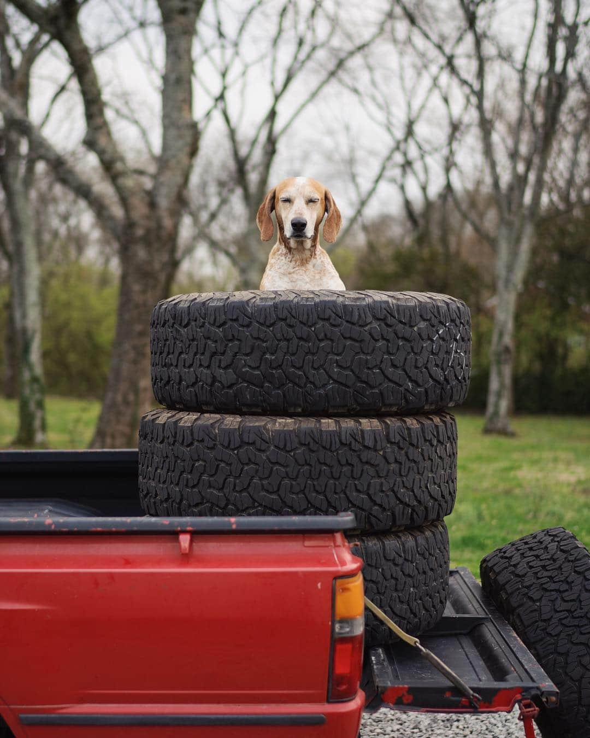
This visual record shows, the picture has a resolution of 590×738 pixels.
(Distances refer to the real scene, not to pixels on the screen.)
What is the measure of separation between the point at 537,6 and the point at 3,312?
66.5ft

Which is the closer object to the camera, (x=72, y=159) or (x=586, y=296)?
(x=72, y=159)

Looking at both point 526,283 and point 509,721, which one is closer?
point 509,721

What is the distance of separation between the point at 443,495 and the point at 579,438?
14.0 m

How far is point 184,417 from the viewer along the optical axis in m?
2.58

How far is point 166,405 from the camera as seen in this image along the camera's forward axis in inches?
111

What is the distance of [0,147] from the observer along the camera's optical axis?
1303cm

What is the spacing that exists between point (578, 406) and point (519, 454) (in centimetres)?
979

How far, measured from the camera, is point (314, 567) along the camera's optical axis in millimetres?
1898

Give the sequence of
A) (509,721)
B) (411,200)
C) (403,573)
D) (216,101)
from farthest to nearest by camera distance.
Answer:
(411,200), (216,101), (509,721), (403,573)

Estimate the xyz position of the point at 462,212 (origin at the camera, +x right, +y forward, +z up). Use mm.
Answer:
(3978, 17734, 3693)

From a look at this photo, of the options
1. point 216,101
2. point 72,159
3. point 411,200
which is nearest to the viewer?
point 72,159

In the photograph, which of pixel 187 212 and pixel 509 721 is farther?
pixel 187 212

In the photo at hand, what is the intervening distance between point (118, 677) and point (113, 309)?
2534 centimetres

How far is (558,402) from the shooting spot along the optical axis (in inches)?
832

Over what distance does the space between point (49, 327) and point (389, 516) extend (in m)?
24.9

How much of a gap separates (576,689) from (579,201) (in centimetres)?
1684

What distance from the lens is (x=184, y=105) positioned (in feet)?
29.3

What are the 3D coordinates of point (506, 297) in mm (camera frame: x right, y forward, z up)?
(4567, 16156, 1538)

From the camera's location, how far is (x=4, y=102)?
8.85 meters

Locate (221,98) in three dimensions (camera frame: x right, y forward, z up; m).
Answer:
(-1.51, 15.37, 5.55)

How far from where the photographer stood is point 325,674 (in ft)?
6.31

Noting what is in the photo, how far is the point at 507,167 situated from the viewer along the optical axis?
695 inches
